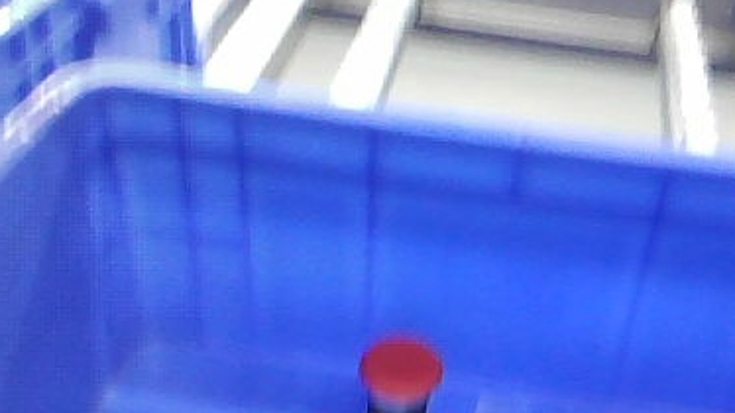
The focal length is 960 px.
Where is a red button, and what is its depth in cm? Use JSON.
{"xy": [403, 368], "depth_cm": 43.9}
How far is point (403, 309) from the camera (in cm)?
50.3
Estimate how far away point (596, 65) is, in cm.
103.5
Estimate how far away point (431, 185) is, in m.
0.457
